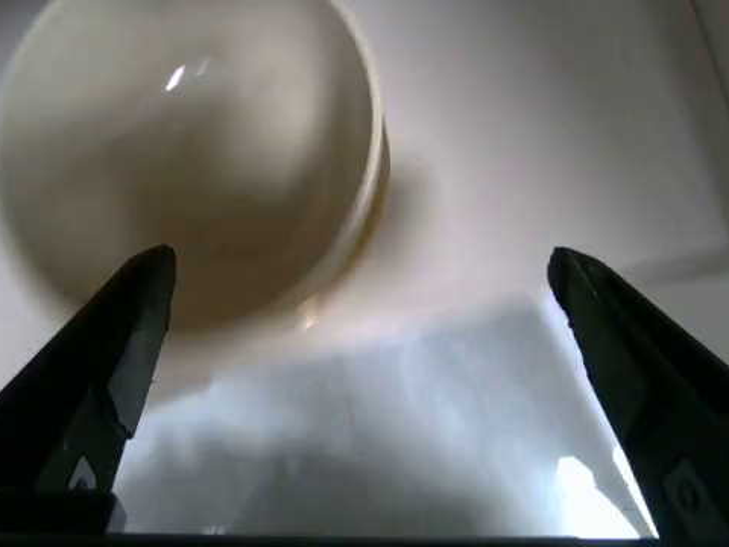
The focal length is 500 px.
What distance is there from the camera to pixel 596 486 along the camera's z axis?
580 millimetres

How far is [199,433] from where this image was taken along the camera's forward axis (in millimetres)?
643

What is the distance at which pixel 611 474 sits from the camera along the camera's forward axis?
578 millimetres

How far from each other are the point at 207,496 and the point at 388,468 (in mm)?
245

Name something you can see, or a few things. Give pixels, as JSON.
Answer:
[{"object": "glossy cream bowl", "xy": [186, 167]}]

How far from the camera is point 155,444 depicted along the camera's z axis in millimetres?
650

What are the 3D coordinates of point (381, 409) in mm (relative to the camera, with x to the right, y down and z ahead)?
(19, 168, 615)

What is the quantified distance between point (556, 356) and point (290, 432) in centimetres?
33.6

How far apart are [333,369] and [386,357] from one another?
2.71 inches

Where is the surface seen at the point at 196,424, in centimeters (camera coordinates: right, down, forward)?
(-22.5, 20.2, 64.3)

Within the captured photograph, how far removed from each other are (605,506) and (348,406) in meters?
0.311

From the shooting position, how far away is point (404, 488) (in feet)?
1.999

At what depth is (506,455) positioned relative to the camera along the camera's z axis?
1.948ft

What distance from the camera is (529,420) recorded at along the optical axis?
1.941 feet

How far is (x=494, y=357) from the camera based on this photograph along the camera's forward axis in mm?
597
